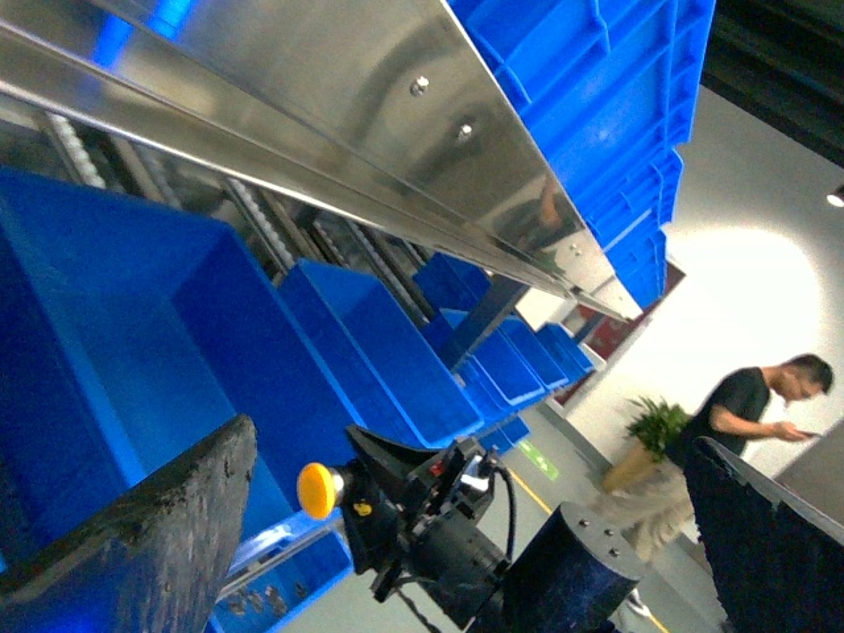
Where is the yellow button left-right relative to the gripper fingers, and how far? (Unit: centimetres) Answer in JSON. Use signs: + is right.
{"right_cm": -7.9}
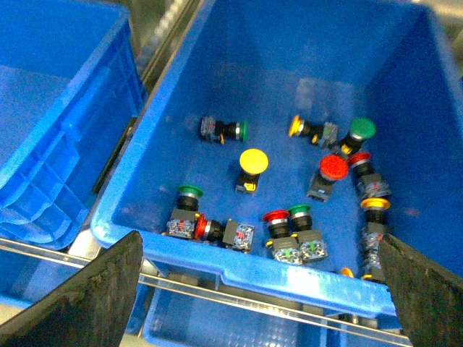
Where is the red button at 333,166 left-right relative to the gripper fingers, and how far? (Unit: centimetres) Answer in JSON. Use signs: + is right.
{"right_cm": 13.3}
